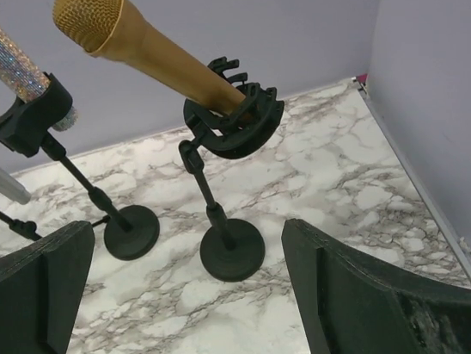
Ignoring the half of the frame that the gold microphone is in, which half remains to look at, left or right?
right

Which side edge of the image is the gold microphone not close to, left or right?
right

